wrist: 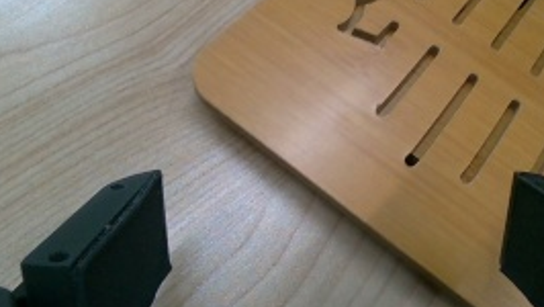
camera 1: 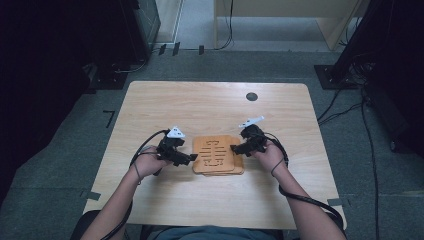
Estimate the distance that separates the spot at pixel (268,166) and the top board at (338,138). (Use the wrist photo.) 2.2 cm
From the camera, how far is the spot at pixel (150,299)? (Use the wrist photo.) 8.3 cm
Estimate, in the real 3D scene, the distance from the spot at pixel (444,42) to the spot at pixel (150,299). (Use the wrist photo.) 12.0 cm
